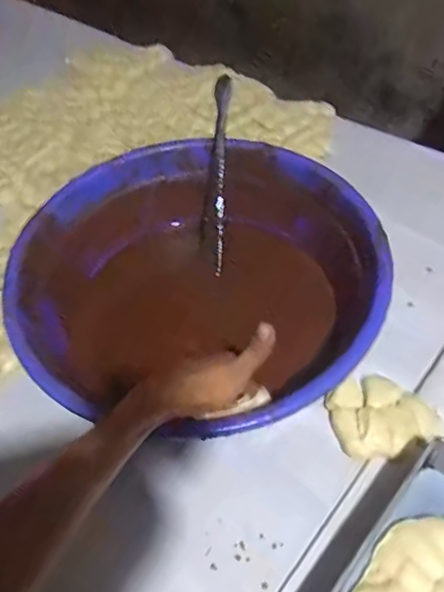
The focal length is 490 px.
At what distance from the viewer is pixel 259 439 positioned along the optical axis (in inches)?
22.31

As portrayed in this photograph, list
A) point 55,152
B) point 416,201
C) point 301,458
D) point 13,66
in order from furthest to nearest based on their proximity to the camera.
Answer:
1. point 13,66
2. point 55,152
3. point 416,201
4. point 301,458

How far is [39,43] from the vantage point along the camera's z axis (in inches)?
52.85

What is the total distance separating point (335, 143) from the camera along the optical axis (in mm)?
886

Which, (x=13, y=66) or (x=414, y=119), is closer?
(x=414, y=119)

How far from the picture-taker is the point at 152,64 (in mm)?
1170

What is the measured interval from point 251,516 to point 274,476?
5.1cm

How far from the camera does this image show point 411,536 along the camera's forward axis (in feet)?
1.575

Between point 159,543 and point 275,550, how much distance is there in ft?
0.399

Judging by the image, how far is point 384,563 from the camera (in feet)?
1.552

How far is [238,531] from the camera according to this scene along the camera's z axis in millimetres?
513

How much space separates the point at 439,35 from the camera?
1055 millimetres

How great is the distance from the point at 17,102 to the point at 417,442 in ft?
2.968

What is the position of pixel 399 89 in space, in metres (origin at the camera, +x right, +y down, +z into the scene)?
(0.398, -0.463, 1.146)

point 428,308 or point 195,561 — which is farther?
point 428,308

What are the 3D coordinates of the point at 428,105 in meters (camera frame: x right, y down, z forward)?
(0.459, -0.422, 1.134)

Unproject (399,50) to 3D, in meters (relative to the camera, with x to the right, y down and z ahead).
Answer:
(0.384, -0.530, 1.108)

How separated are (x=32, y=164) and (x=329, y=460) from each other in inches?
28.35

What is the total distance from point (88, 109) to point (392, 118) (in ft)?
2.274

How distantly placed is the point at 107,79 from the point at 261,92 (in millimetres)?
316

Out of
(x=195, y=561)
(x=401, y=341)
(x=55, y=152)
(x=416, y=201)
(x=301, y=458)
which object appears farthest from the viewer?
(x=55, y=152)

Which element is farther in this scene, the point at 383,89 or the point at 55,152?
the point at 383,89

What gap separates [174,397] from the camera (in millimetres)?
403
